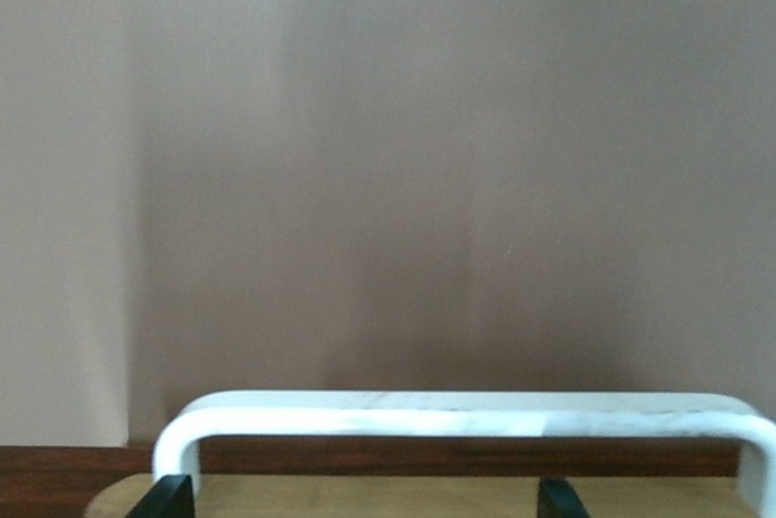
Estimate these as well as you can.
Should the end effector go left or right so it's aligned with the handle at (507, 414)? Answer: Right.
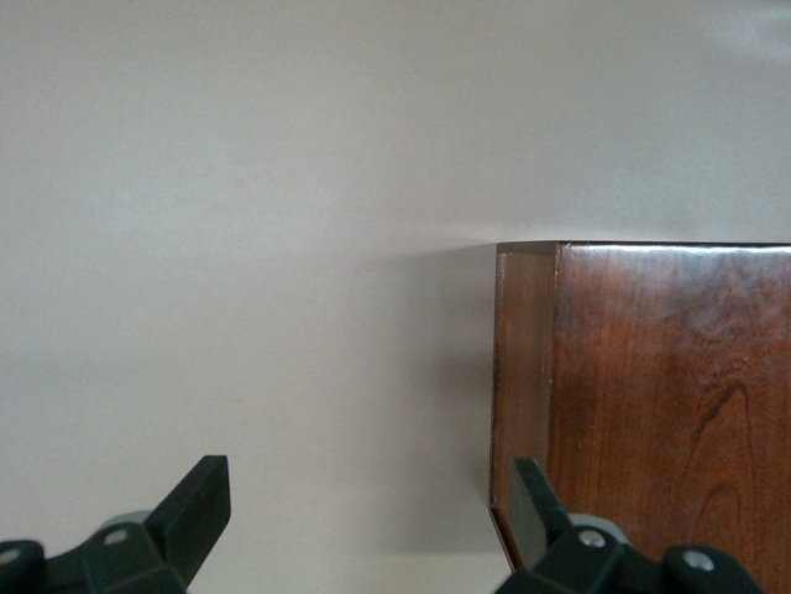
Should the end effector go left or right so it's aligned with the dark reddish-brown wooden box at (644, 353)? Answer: Right.
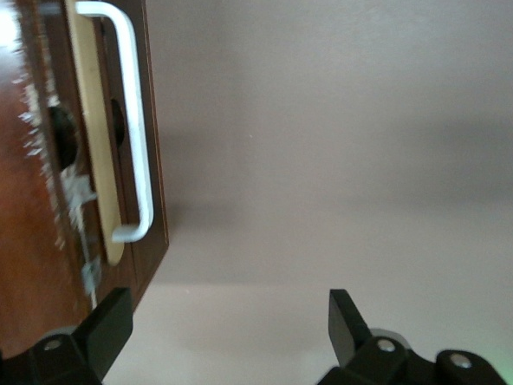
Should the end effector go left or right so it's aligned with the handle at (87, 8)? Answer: Left.
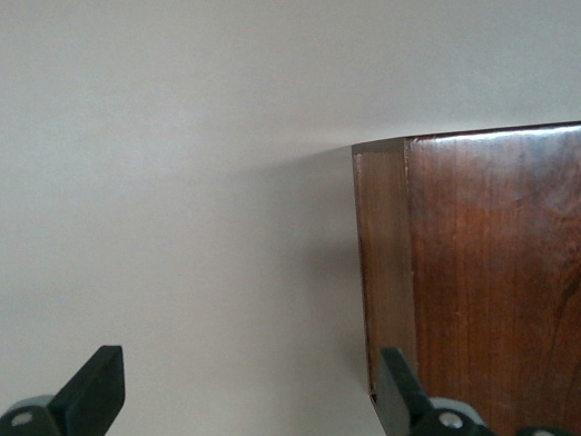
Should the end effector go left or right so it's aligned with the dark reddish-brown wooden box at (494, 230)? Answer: Right.
